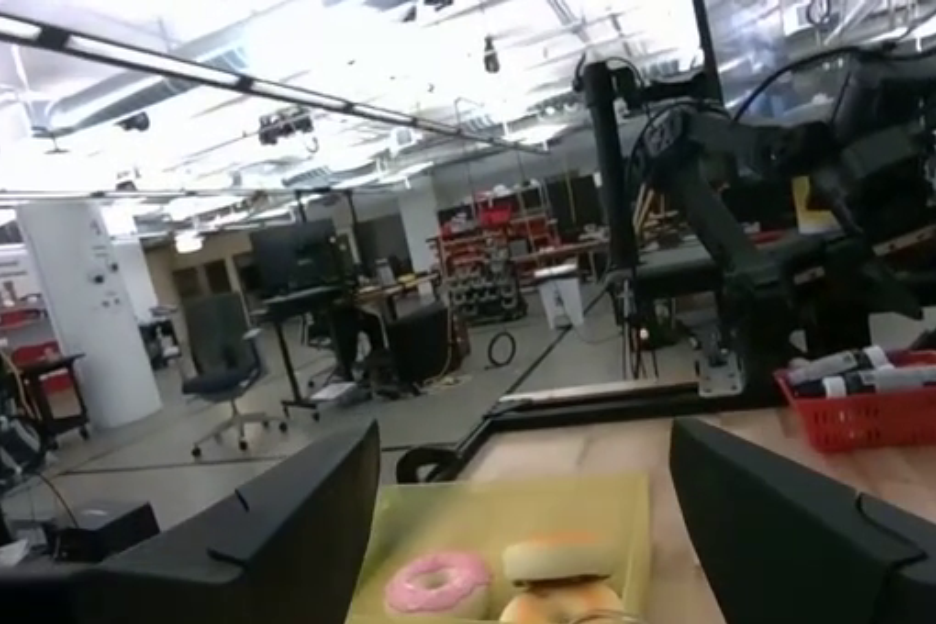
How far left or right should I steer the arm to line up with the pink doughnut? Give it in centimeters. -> Left 3.8 cm.
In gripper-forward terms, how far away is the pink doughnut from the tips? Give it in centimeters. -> Around 26.5 cm.
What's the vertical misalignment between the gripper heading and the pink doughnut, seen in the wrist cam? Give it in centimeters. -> Down 27.8 cm.
